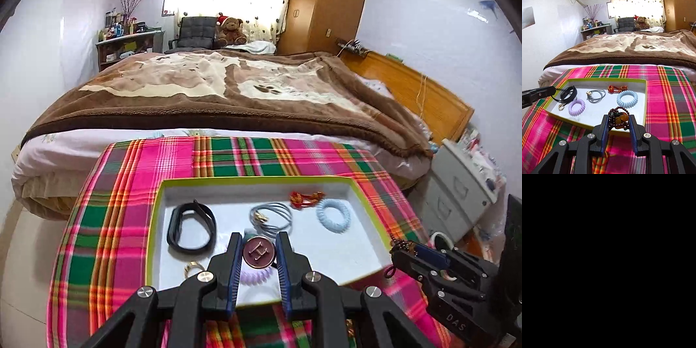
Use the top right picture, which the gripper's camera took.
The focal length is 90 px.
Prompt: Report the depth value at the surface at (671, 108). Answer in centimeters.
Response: 18.6 centimeters

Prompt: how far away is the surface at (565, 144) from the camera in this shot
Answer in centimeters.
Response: 6.2 centimeters

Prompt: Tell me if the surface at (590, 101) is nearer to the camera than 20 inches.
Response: yes

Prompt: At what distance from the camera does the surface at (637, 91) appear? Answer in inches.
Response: 10.0 inches

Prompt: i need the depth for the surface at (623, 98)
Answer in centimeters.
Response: 24.3 centimeters

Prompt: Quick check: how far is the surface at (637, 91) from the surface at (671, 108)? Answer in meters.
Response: 0.105 meters

